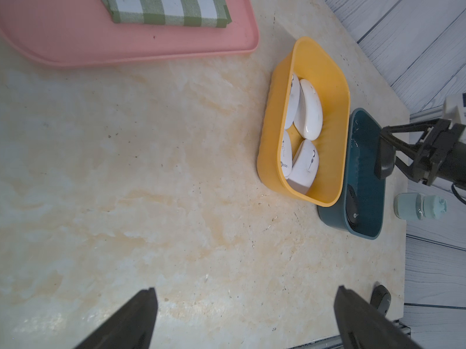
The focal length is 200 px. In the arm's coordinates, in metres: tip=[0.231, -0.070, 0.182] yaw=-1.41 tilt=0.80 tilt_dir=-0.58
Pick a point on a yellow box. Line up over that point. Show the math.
Yellow box: at (308, 61)
Spot straight below the gripper: (158, 239)
Offset right in the image ~ 0.222 m
Offset up in the image ~ 0.267 m
Image right, in the arm's axes = (cos(yaw), sin(yaw)) = (cos(-1.41), sin(-1.41)) = (0.160, -0.987)
Image up, in the arm's axes = (-sin(yaw), cos(yaw)) = (0.987, 0.160)
Move = offset right * image right + offset up * image up = 0.222 * (0.160, -0.987) + 0.267 * (0.987, 0.160) = (0.299, -0.176) m
New position = tip + move = (0.231, -0.070) + (0.299, -0.176) = (0.530, -0.246) m
Distance to move = sqrt(0.299**2 + (-0.176)**2) = 0.347 m
Lined up to begin with (within 0.02 m)? 0.347 >= 0.02, so no
